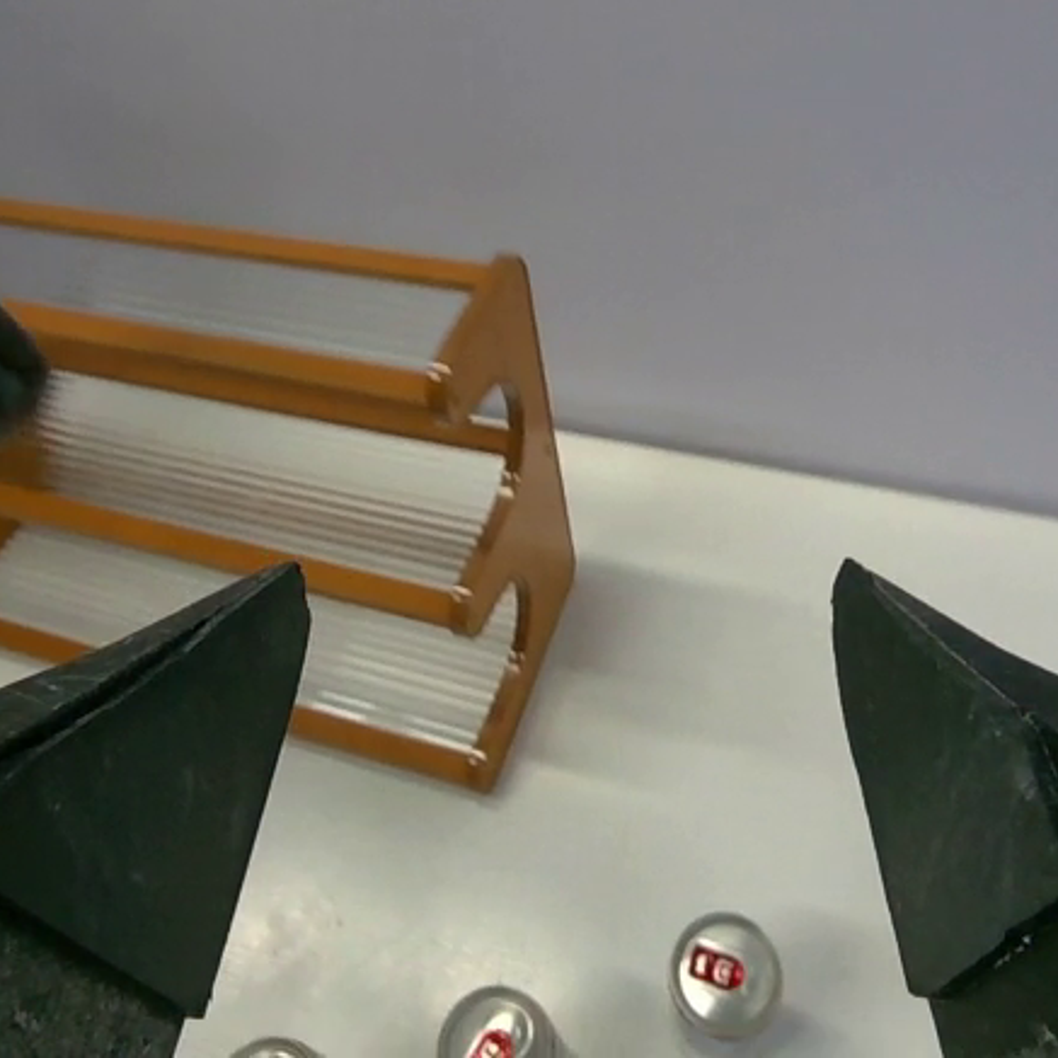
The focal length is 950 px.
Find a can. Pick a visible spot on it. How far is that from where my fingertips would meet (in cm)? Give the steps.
Where the fingertips would meet: at (563, 589), depth ≈ 14.9 cm
Can: at (727, 972), depth ≈ 42.7 cm
Forward = object depth - fingertip depth = 42.7 - 14.9 = 27.8 cm
Right of the fingertips ≈ 6.4 cm
Down from the fingertips ≈ 20.8 cm
Distance = √(forward² + right² + down²) = √(27.8² + 6.4² + 20.8²) = 35.3 cm
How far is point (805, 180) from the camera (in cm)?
58.6
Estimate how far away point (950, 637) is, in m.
0.11
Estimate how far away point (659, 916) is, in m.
0.57
